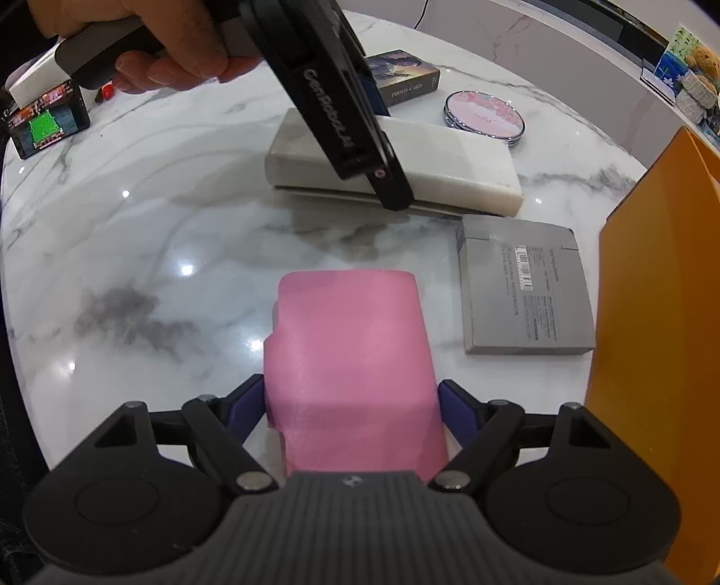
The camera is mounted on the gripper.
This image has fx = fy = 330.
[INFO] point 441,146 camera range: 19.7 centimeters
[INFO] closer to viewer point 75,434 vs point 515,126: point 75,434
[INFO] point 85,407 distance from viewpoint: 15.9 centimeters
